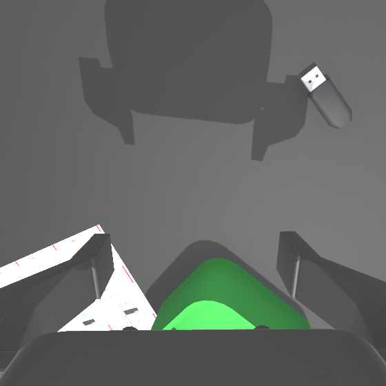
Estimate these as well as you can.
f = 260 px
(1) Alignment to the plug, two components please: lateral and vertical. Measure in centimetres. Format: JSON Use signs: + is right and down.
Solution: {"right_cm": 9.3, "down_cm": -7.9}
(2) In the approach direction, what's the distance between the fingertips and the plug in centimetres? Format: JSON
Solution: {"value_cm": 7.0}
